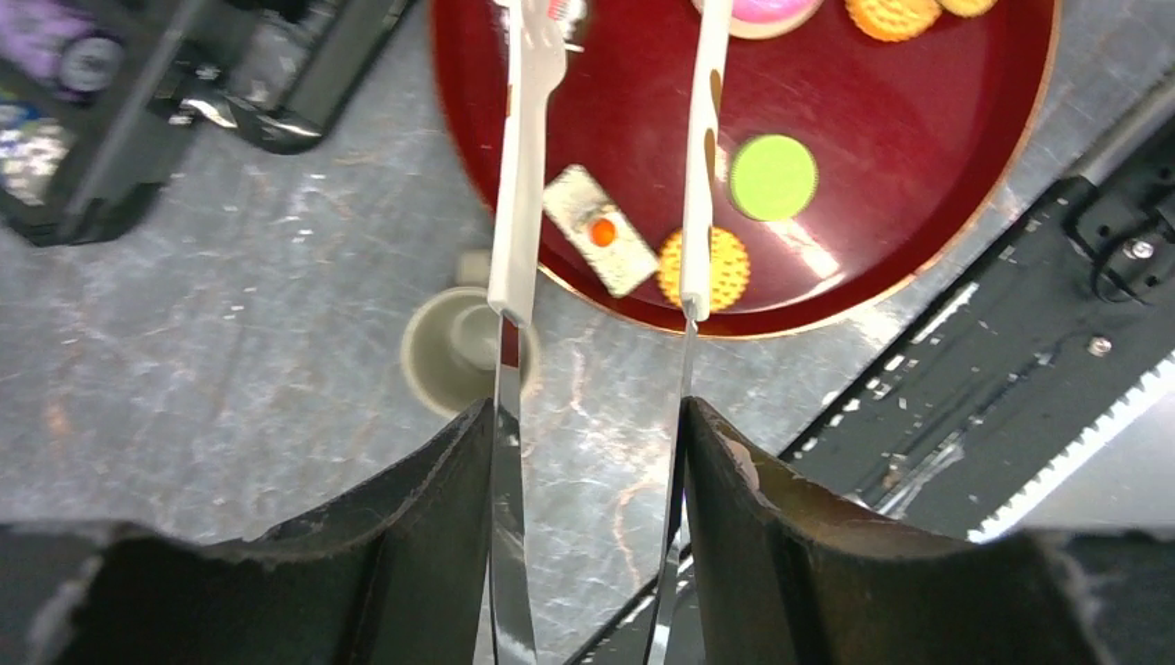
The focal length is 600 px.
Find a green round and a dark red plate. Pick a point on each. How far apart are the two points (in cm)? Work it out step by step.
Green round: pixel (772, 169), depth ≈ 31.1 cm
Dark red plate: pixel (908, 111), depth ≈ 31.2 cm
Difference across the image ≈ 7.9 cm
Depth difference = 31.2 − 31.1 = 0.1 cm
Straight-line distance = √(difference across the image² + depth difference²) = √(7.9² + 0.1²) = 7.9 cm
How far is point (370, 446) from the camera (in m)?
0.35
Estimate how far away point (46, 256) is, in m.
0.34
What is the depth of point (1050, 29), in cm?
28.2
